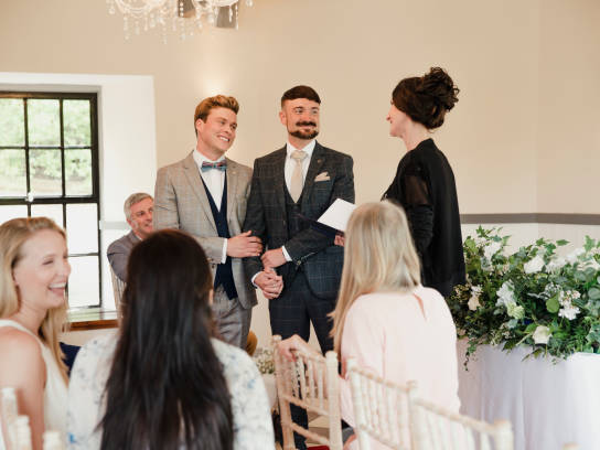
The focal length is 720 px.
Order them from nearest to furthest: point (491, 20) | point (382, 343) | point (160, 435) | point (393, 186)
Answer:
point (160, 435)
point (382, 343)
point (393, 186)
point (491, 20)

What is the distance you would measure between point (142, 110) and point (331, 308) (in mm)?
2985

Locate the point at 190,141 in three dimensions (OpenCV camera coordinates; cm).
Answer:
(-86, -65, 569)

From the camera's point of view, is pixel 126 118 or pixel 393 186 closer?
pixel 393 186

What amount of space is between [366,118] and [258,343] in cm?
209

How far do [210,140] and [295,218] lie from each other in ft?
1.87

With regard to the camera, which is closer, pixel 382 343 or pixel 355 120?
pixel 382 343

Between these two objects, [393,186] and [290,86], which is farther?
[290,86]

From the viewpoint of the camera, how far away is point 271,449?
151cm

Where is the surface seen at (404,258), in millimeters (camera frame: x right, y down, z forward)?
(304, 98, 2118)

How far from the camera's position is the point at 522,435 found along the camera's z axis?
2.94 meters

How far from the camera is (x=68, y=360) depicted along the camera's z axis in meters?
2.69

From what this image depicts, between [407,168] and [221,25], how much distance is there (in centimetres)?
324

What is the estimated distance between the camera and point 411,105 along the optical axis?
3.05 meters

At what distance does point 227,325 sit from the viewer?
3559 millimetres

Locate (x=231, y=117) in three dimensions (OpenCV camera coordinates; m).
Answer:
(-0.34, -0.53, 3.59)

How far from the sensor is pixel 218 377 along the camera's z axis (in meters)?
1.42

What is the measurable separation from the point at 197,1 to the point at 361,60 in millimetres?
1815

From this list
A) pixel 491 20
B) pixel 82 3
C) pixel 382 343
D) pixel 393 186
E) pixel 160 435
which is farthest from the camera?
pixel 491 20

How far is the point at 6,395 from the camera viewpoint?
152cm

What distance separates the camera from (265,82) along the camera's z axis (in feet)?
19.3

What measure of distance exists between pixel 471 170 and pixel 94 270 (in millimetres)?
3388

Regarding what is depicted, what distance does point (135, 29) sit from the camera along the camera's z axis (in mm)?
5563
